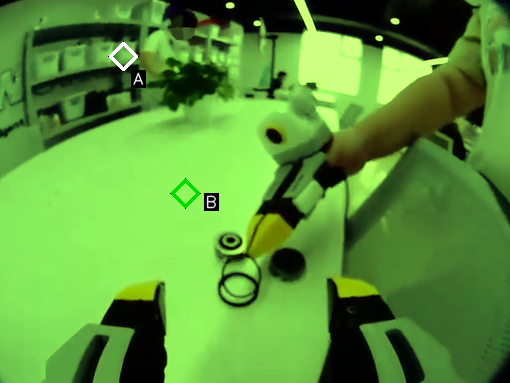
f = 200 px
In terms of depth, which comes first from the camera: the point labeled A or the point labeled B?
the point labeled B
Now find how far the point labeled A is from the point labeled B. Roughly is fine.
approximately 224 cm
